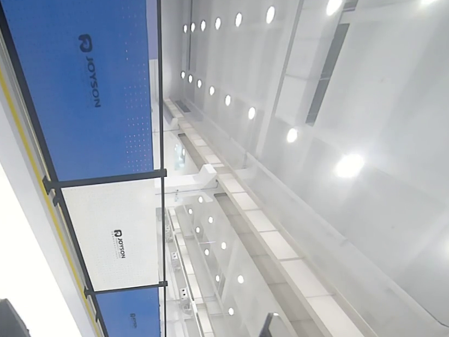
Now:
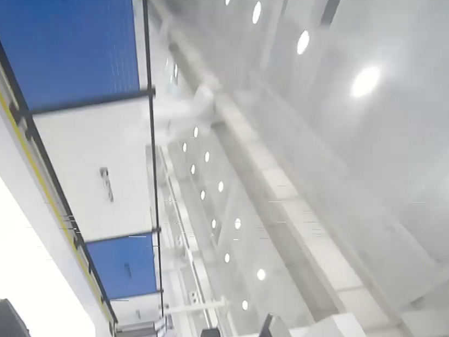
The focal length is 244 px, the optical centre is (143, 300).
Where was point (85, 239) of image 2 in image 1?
[95, 289]
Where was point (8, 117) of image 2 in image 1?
[40, 186]
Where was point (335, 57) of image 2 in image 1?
[323, 143]
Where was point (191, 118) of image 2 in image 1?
[196, 188]
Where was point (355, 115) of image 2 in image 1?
[345, 190]
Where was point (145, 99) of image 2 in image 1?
[157, 178]
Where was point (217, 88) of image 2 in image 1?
[220, 166]
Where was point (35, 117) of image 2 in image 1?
[63, 188]
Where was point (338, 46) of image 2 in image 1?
[325, 135]
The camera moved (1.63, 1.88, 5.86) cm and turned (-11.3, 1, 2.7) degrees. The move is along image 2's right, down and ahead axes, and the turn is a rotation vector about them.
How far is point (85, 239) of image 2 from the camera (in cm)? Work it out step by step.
Match in image 1: (95, 289)
Lens distortion: small
With the camera's turn undone = (95, 289) rotated by (11.3, -1, -2.7) degrees = (87, 242)
Shift in y = 242 - 239 = 3 px, too small to triangulate
Depth by eye ~ 270.9 cm
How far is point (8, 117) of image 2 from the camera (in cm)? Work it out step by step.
Match in image 1: (40, 186)
Lens distortion: small
With the camera's turn undone = (40, 186) rotated by (11.3, -1, -2.7) degrees = (15, 125)
Shift in y = 125 - 117 = 8 px, too small to triangulate
Depth by eye ~ 173.9 cm
